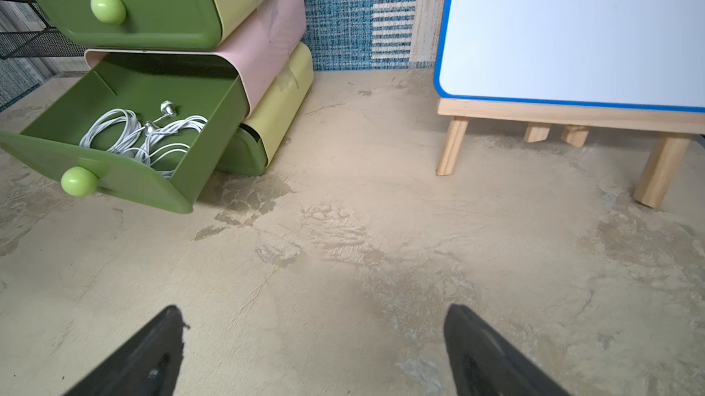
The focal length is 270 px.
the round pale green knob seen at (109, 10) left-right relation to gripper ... Left
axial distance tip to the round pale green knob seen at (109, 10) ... 202 millimeters
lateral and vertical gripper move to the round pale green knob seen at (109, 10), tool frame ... Left 179 millimeters and up 95 millimeters
